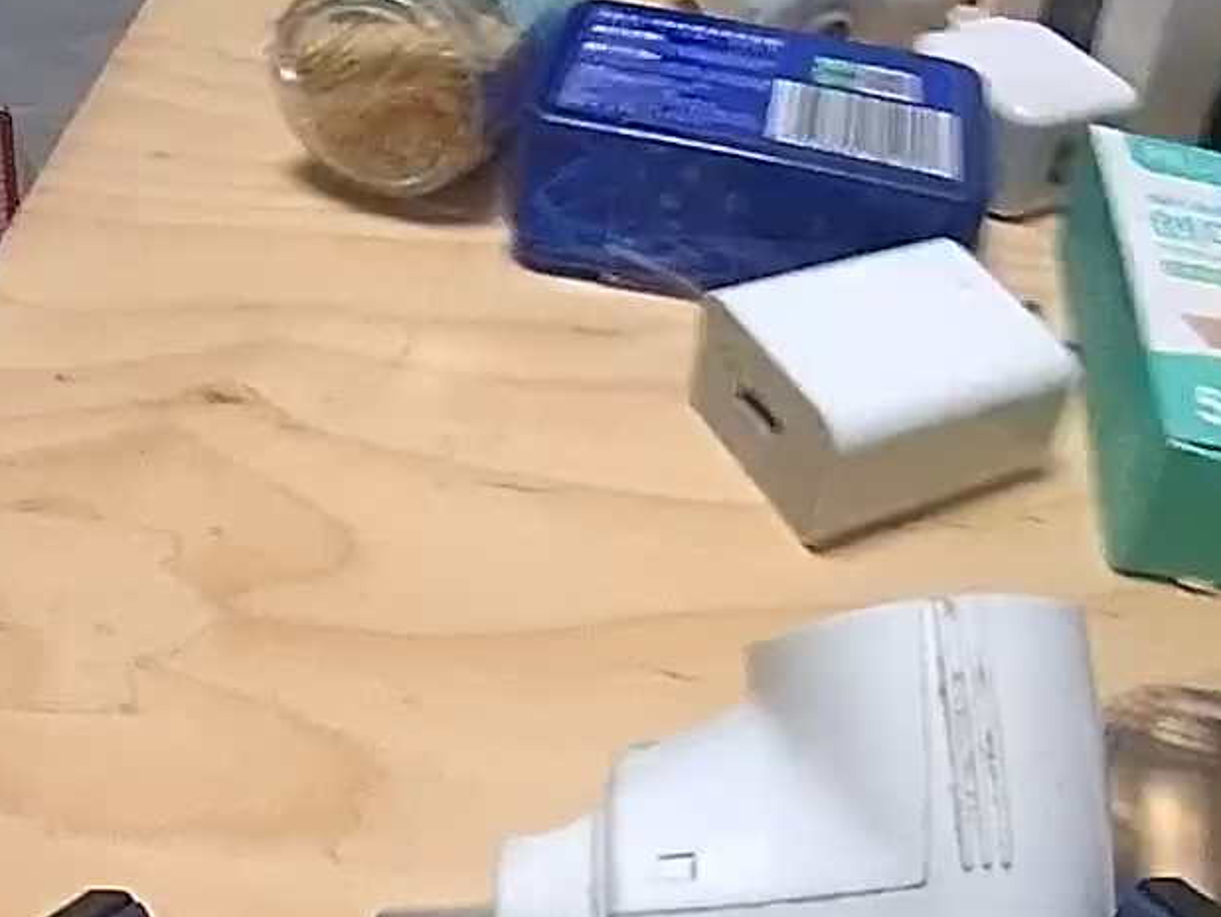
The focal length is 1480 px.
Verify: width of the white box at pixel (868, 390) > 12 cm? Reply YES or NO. NO
